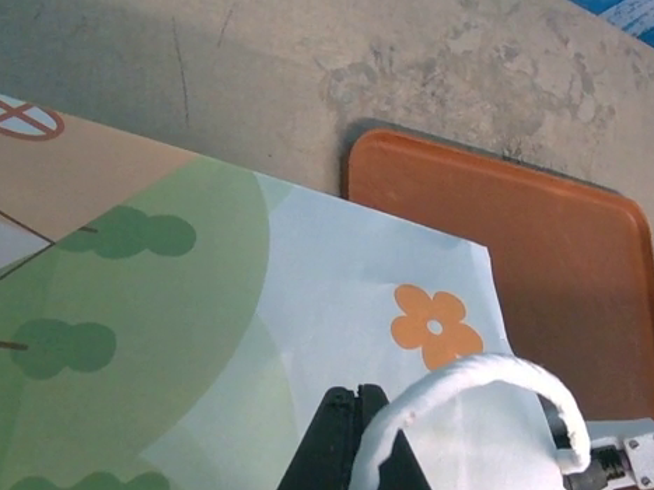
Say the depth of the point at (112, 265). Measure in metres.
Estimated at 0.170 metres.
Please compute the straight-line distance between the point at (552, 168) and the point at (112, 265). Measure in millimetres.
Around 427 millimetres, point to point.
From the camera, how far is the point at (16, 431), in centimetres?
Its depth is about 14.7 centimetres.
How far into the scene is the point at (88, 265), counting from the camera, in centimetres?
About 16.9 centimetres.
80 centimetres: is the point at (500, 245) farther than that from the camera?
Nope.
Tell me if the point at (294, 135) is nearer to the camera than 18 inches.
Yep.
